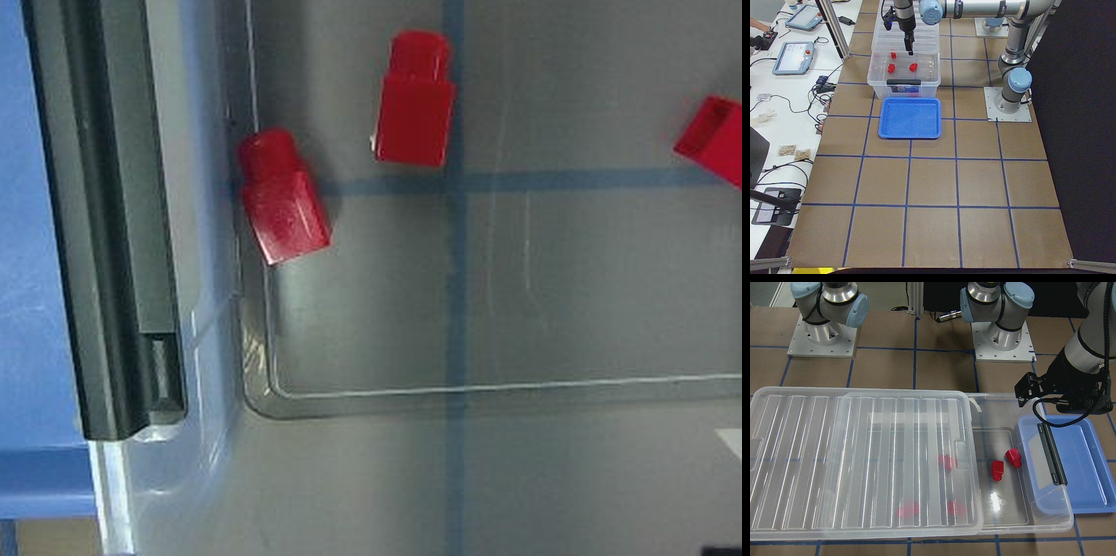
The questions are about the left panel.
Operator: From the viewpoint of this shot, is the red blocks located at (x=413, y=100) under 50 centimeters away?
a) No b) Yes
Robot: b
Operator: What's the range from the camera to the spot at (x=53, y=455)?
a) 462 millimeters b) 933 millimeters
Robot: a
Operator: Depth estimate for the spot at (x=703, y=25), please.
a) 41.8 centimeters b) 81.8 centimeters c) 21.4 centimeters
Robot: a
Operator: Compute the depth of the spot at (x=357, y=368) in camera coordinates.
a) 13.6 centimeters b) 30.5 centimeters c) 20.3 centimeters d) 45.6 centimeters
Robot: d
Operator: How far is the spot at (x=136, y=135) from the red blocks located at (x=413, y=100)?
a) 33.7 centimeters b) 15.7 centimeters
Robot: b
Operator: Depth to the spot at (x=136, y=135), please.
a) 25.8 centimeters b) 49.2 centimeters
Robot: a
